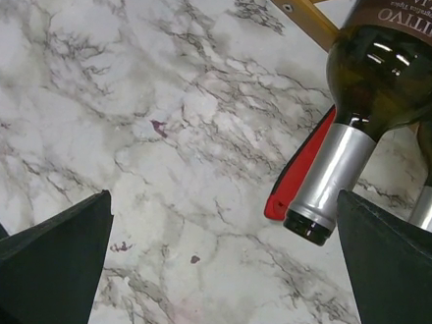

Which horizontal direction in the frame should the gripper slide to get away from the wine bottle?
left
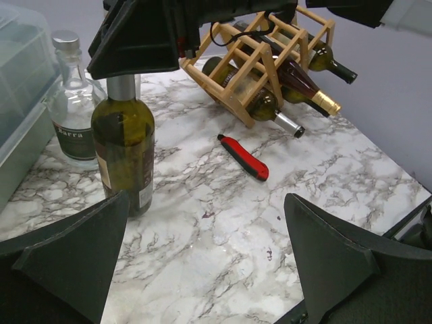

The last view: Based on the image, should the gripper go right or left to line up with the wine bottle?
left
